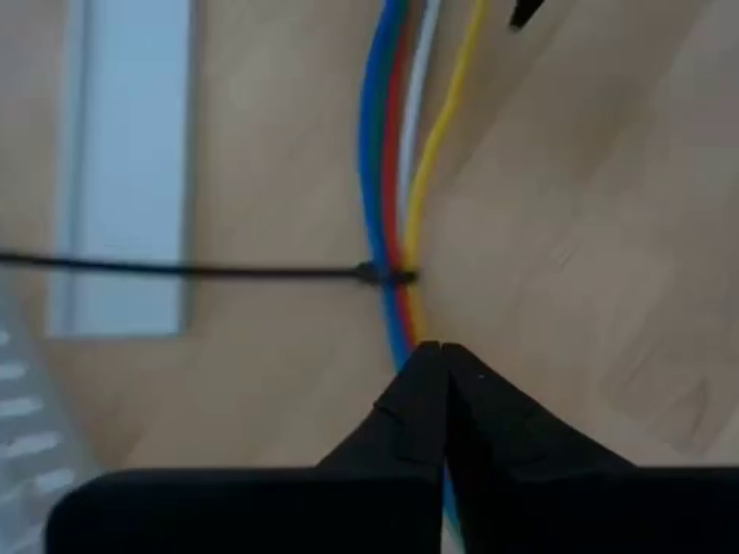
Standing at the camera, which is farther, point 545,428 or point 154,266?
point 154,266

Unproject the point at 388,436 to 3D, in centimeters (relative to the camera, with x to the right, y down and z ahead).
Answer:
(0.3, 2.1, 6.6)

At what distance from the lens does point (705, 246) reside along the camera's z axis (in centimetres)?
17.0

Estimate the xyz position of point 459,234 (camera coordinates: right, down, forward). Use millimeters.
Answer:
(33, -16, 182)

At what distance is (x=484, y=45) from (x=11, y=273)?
20.3 cm

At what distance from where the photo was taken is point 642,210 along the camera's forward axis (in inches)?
6.90

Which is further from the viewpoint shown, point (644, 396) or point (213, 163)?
point (213, 163)

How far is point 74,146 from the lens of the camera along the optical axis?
204mm

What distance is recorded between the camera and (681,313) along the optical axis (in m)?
0.168

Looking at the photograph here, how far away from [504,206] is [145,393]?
5.83 inches

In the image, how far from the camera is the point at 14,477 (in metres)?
0.158

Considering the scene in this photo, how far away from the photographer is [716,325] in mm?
166

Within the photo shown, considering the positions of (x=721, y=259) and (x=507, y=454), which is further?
(x=721, y=259)

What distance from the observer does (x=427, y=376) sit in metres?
0.088

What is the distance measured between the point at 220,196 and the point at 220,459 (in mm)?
97

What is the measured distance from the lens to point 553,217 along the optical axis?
0.587 feet

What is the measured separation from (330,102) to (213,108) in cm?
4.7

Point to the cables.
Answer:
(391, 185)
